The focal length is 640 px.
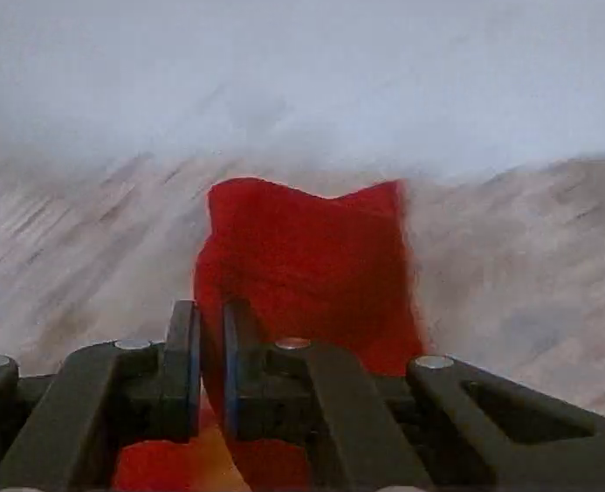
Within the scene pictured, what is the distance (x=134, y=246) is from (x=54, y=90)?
1075mm

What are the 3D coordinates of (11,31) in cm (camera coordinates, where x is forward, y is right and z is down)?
(142.9, -70.7, -51.8)

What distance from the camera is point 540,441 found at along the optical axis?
3.08 inches

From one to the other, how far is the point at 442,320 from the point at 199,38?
1018 millimetres

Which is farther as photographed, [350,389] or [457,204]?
[457,204]

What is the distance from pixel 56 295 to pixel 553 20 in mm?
1034

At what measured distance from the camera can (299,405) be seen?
3.74 inches

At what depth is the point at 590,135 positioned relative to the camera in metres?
1.174

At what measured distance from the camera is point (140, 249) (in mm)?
528

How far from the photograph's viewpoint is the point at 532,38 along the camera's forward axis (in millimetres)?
1153

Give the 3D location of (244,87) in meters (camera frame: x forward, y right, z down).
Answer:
(1.325, -0.117, -0.325)

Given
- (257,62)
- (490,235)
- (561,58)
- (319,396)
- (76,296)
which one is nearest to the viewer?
(319,396)

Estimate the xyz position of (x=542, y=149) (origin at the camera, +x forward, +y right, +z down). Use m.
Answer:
(1.207, 0.470, -0.173)

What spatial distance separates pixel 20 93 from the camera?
4.821 ft

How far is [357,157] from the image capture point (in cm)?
130.7

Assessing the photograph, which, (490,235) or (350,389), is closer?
(350,389)

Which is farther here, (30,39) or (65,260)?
(30,39)

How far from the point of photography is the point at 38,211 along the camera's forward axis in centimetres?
57.1

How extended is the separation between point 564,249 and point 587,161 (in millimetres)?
486

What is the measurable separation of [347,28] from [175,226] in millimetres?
826

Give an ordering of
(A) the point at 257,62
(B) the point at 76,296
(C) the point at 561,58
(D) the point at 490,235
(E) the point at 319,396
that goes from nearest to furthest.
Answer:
(E) the point at 319,396 < (B) the point at 76,296 < (D) the point at 490,235 < (C) the point at 561,58 < (A) the point at 257,62

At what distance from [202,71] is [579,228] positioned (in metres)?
0.941

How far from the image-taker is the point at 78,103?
4.699 ft
